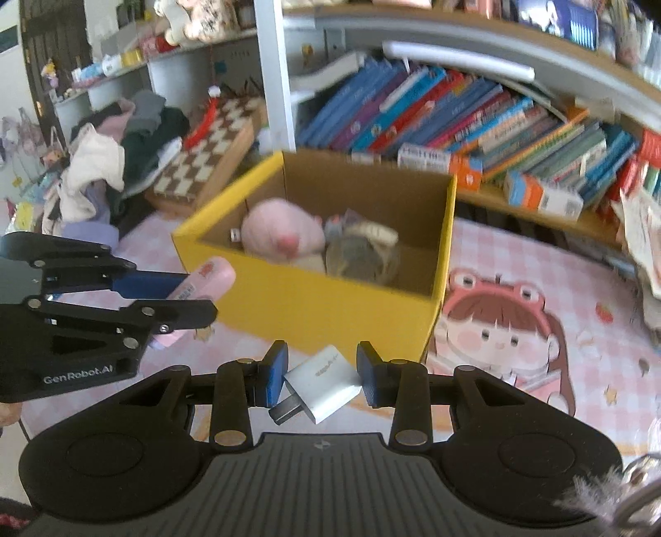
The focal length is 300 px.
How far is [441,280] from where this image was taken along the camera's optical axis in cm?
20.4

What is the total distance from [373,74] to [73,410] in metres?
0.67

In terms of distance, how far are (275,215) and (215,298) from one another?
16.8 centimetres

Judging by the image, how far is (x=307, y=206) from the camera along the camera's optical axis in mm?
446

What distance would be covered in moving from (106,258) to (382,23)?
55.4cm

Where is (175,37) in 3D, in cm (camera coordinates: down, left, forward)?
(-41.7, 25.3, 37.6)

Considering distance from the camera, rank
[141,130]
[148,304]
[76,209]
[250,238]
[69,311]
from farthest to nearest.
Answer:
[141,130] > [76,209] > [250,238] > [148,304] > [69,311]

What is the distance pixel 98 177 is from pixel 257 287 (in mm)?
409

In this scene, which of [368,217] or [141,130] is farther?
[141,130]

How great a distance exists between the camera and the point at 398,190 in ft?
1.21

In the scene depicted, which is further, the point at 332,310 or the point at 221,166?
the point at 221,166

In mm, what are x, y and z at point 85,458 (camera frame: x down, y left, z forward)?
(35, 45, 38)

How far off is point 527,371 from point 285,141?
511 mm

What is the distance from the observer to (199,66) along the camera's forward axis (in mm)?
705

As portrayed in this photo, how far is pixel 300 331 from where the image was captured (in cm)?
27.6

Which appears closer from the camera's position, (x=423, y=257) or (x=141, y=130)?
(x=423, y=257)

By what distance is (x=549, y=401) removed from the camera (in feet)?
0.76

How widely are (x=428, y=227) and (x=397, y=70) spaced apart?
290 millimetres

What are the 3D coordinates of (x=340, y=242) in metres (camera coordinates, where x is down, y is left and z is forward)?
(-0.034, -0.023, 0.329)

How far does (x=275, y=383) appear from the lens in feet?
0.36

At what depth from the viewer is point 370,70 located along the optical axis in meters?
0.45

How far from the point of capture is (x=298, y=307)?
0.25 metres

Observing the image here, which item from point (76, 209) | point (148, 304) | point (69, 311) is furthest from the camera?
point (76, 209)
